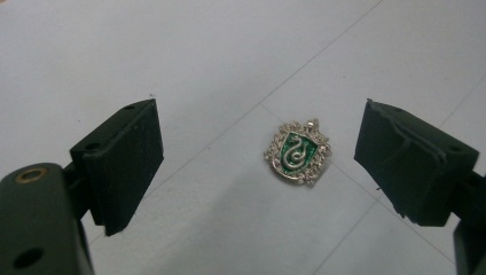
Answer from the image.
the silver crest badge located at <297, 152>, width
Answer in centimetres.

~3.2 centimetres

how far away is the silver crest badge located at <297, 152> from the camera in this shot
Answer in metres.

~0.143 metres

